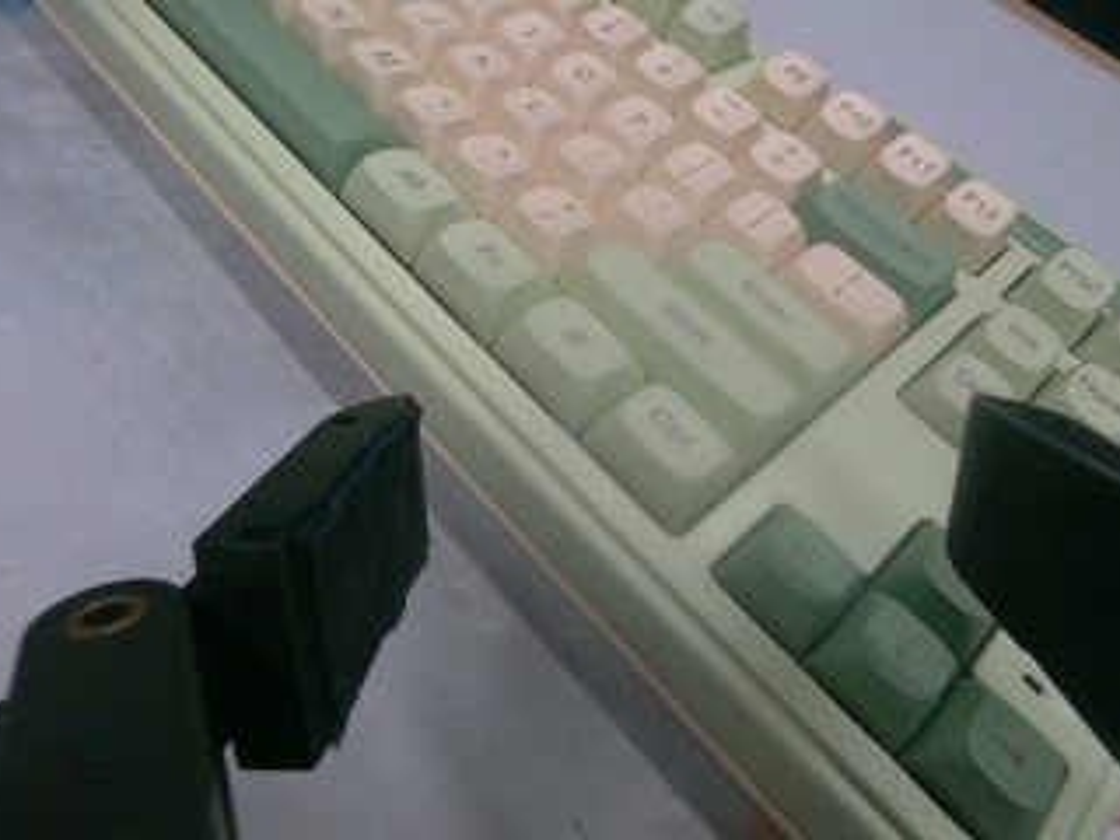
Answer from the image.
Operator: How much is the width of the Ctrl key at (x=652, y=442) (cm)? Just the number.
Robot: 2.2
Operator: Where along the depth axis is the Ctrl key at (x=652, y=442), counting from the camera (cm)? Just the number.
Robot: 12.3
